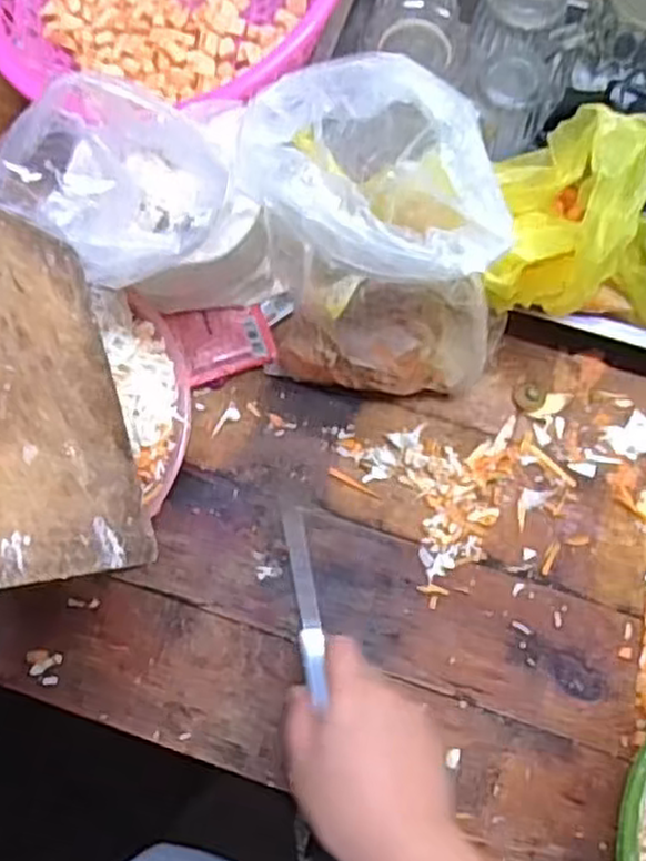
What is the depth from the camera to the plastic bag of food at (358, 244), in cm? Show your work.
Edges: (373, 53), (373, 391)
Real size parallel to the image plane ≈ 19.4 cm
Size in the image = 391 - 53 = 338 px
Focal length ≈ 850 px
Depth = focal length * real size / size in the image = 850 * 19.4 / 338 = 48.8 cm
